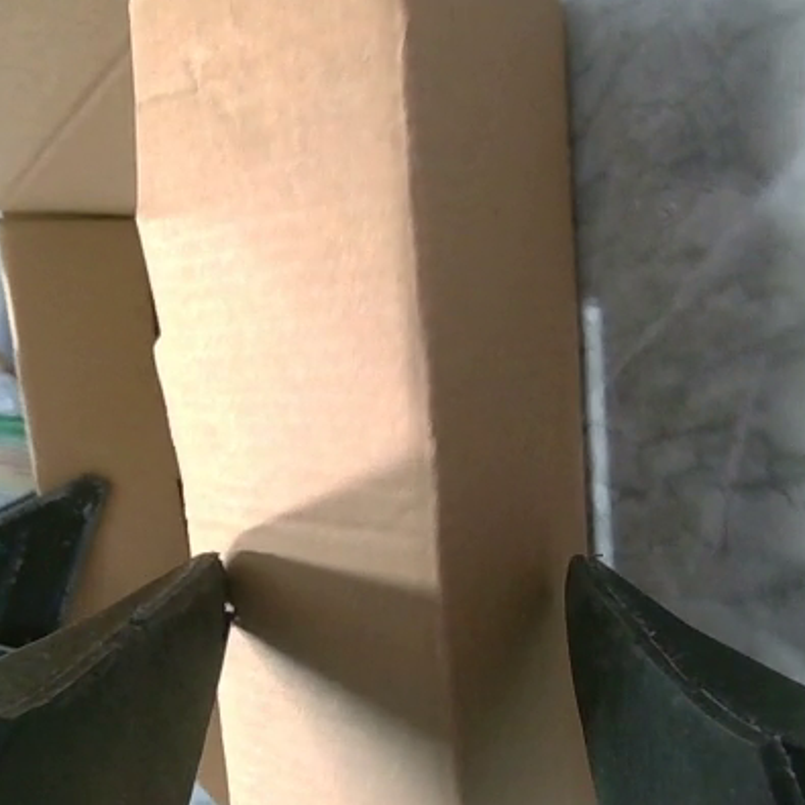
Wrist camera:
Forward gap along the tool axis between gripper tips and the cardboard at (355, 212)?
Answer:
About 0.023m.
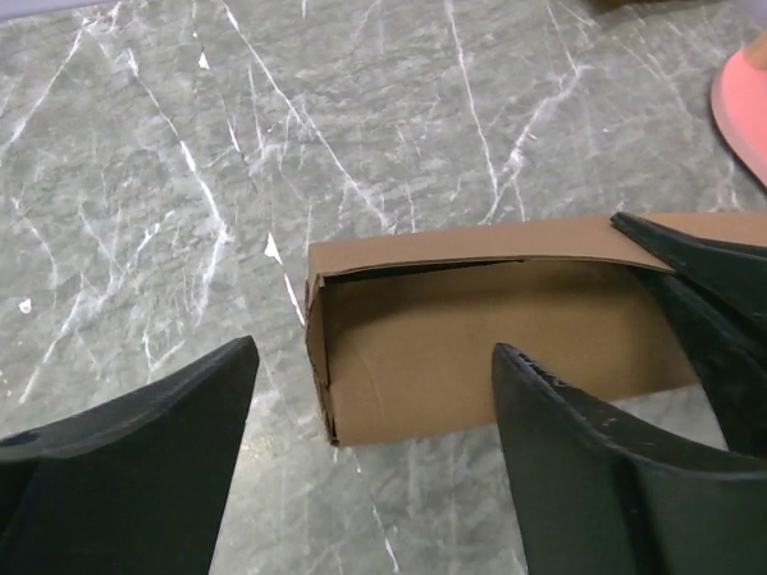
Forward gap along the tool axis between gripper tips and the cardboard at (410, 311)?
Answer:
About 0.034m.
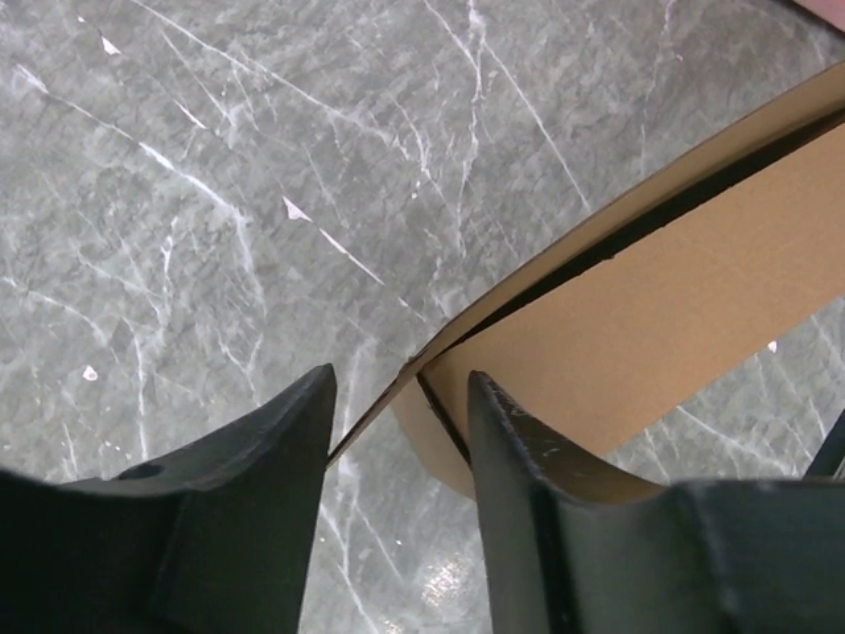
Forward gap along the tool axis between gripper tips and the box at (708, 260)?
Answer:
About 0.066m.
